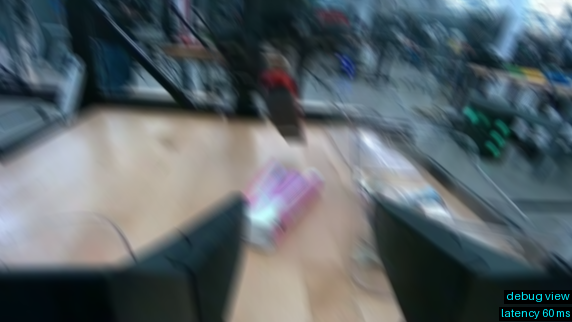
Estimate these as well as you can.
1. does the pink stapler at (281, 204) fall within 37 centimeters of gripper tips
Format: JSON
{"value": true}
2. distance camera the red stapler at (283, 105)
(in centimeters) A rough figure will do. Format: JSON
{"value_cm": 41}
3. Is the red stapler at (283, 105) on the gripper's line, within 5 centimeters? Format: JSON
{"value": true}
